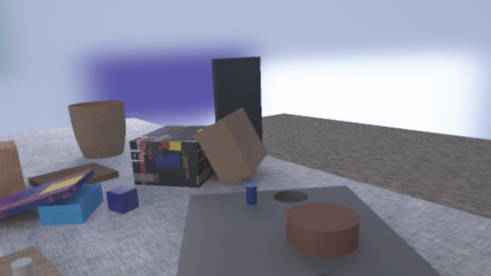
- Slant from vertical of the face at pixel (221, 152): 0 deg
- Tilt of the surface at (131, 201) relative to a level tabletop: 90 deg
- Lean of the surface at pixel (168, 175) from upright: 0 deg
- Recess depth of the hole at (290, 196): 0.009 m
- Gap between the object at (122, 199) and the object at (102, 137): 0.218 m
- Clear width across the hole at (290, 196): 0.032 m
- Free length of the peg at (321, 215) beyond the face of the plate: 0.018 m
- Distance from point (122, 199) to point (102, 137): 0.248 m
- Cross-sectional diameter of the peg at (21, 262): 0.011 m
